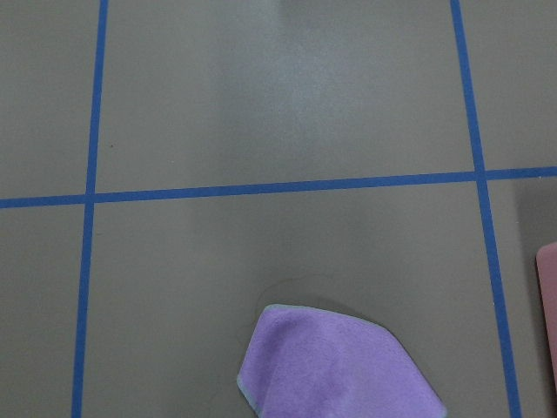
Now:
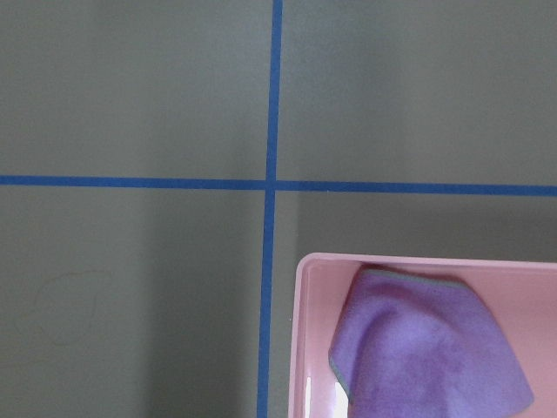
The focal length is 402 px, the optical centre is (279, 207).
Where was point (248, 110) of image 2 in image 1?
[444, 106]
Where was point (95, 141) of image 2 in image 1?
[293, 148]
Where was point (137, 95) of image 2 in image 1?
[330, 101]
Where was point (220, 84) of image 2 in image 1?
[412, 84]
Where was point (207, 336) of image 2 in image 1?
[443, 336]
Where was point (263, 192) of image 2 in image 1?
[474, 183]
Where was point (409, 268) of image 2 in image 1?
out of view
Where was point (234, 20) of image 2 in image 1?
[415, 25]
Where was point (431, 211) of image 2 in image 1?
out of view
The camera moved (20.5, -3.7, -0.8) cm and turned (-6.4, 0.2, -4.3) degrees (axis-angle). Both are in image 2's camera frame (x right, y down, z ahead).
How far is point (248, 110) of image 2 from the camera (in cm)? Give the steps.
In image 1: (444, 106)
Lens distortion: small
Without the rotation = (444, 106) rotated by (6.4, -0.2, 4.3) degrees = (457, 70)
Parallax in x = 457 − 248 = 209 px
Pixels from centre = 457 − 279 = 178 px
Depth = (focal length × move right − pixels from centre × move ahead) ÷ parallax = (402 × 20.5 − 178 × (-0.8)) ÷ 209 = (8241 − (-142.4)) ÷ 209 = 8383.4 ÷ 209 = 40.1 cm
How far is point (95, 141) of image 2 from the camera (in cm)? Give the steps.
In image 1: (293, 148)
Lens distortion: small
Without the rotation = (293, 148) rotated by (6.4, -0.2, 4.3) degrees = (298, 102)
Parallax in x = 298 − 95 = 203 px
Pixels from centre = 298 − 279 = 19 px
Depth = (focal length × move right − pixels from centre × move ahead) ÷ parallax = (402 × 20.5 − 19 × (-0.8)) ÷ 203 = (8241 − (-15.2)) ÷ 203 = 8256.2 ÷ 203 = 40.7 cm
